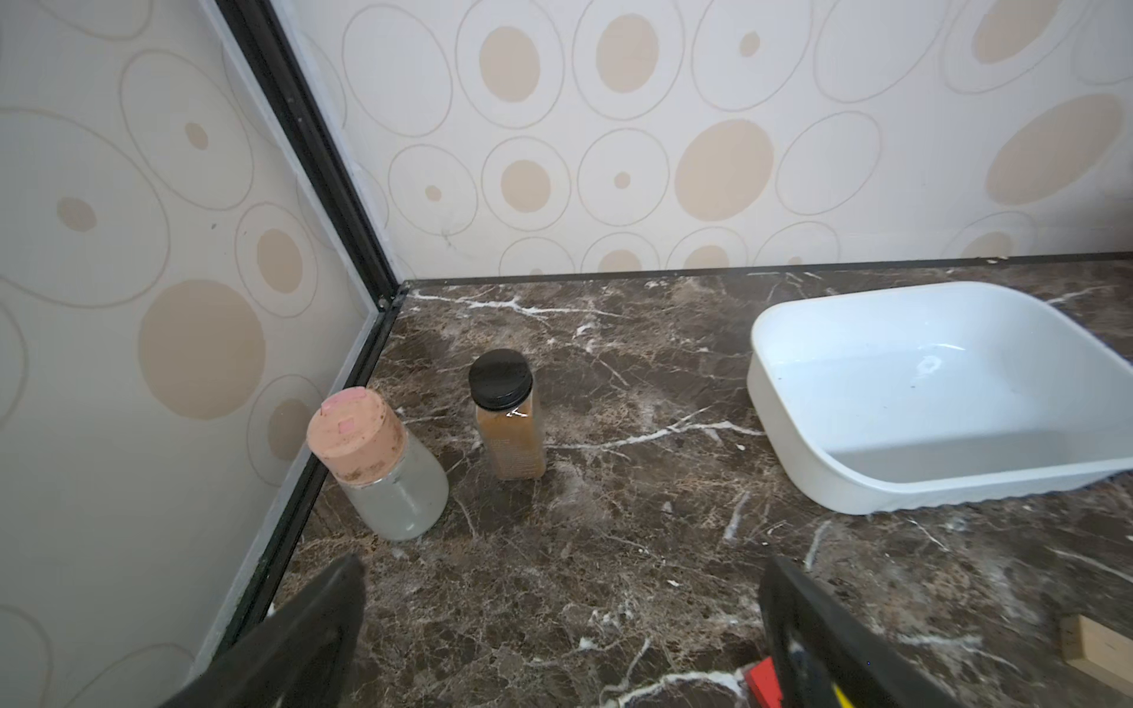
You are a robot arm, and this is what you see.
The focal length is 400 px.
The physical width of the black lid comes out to 1.6in.
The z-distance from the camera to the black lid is 10.4in.
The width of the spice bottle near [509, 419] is 1.7in.
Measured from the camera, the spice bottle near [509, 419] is 10.6in away.
